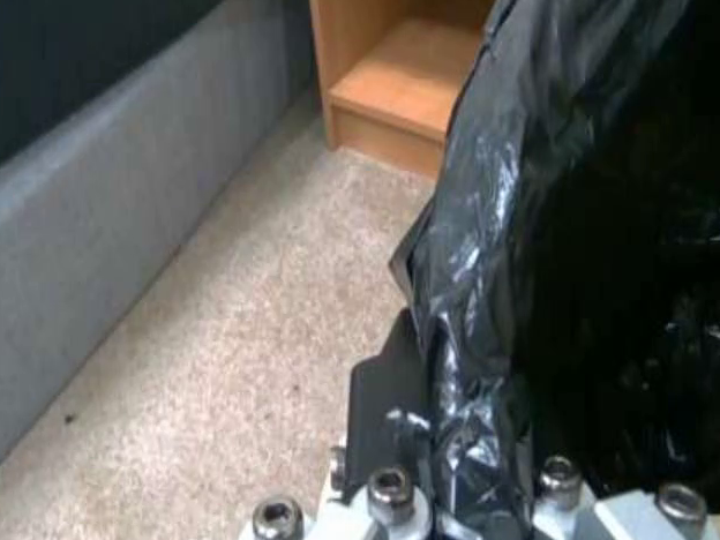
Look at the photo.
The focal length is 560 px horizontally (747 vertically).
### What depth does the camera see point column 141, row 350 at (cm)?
Looks like 61.6 centimeters.

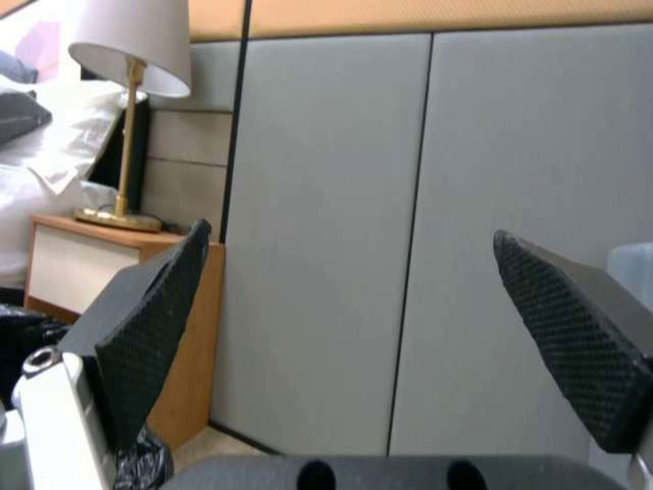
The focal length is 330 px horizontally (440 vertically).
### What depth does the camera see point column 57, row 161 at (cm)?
Looks like 94.3 centimeters.

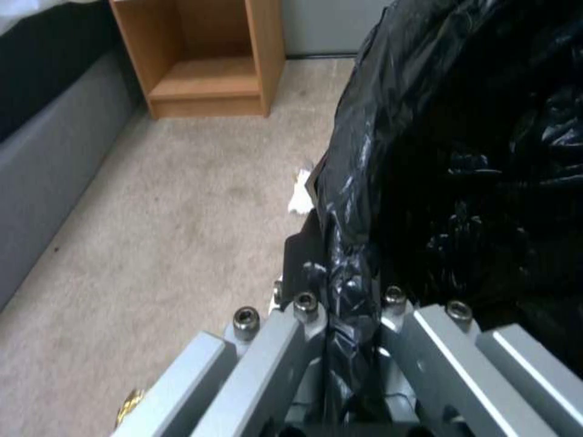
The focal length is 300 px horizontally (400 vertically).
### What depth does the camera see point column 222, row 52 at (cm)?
Looks like 104.6 centimeters.

